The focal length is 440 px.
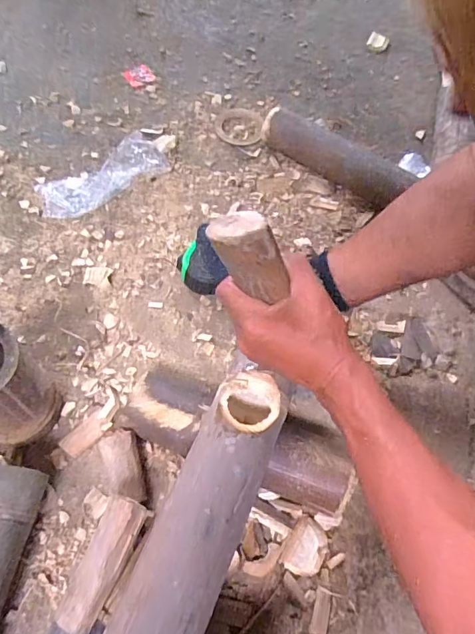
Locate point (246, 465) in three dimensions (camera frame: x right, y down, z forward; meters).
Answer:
(0.009, 0.149, 0.445)

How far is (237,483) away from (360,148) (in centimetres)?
64.3

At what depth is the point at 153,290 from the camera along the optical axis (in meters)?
0.66

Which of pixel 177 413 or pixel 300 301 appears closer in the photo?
pixel 300 301

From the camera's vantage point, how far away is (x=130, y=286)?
0.67m

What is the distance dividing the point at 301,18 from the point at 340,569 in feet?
3.71

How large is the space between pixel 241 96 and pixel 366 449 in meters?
0.78

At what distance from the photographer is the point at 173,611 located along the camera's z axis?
0.38 meters

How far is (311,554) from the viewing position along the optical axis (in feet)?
1.69

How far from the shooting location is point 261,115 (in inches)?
33.30

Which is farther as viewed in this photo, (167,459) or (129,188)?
(129,188)

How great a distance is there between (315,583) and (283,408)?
0.20 m

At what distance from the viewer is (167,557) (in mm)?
402

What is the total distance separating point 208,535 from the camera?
416 millimetres

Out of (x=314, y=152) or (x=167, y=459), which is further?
(x=314, y=152)

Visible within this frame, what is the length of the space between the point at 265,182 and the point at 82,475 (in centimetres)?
54.6

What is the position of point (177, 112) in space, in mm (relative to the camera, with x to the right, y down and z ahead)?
(-113, -388, 842)

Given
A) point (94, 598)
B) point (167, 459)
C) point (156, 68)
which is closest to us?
point (94, 598)

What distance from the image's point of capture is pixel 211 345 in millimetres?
626

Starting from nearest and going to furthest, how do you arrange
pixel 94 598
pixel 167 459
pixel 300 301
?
pixel 300 301 → pixel 94 598 → pixel 167 459

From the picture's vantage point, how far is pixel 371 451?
12.22 inches

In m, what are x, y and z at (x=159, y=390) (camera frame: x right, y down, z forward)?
(-0.094, 0.089, 0.534)

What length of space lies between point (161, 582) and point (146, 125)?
73.5 centimetres
